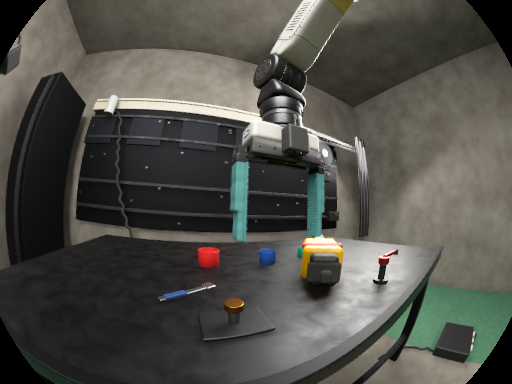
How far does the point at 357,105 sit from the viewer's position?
2.60m

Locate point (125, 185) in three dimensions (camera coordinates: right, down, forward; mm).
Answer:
(-1197, -60, 1257)

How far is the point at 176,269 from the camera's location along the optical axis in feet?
1.67

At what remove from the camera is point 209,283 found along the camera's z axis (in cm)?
41.7

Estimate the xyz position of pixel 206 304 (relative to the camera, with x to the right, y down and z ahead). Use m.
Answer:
(-0.111, 0.253, 0.318)

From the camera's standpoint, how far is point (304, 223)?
192.8 cm

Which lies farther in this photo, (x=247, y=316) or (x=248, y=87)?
(x=248, y=87)

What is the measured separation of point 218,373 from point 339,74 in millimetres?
2982

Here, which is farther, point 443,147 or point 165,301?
point 443,147

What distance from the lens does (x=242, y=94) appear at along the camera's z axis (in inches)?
71.95

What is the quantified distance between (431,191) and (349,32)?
2.22 m

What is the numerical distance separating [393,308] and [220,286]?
1.444ft

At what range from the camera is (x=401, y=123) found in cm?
180.1

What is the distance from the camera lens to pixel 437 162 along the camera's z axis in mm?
1305

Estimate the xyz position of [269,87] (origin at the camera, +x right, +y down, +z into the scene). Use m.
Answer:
(0.021, -0.160, 0.229)

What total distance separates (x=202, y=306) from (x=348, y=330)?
0.990 feet

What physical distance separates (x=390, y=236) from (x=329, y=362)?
2692 mm

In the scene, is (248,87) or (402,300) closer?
(402,300)

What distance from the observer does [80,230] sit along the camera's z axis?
1034mm

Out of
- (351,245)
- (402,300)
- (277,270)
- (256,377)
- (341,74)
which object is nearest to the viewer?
(256,377)

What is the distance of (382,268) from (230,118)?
177.8 cm

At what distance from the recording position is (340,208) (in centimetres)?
224.3

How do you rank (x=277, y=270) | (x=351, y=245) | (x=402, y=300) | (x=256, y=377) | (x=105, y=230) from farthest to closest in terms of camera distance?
(x=105, y=230) → (x=351, y=245) → (x=277, y=270) → (x=402, y=300) → (x=256, y=377)
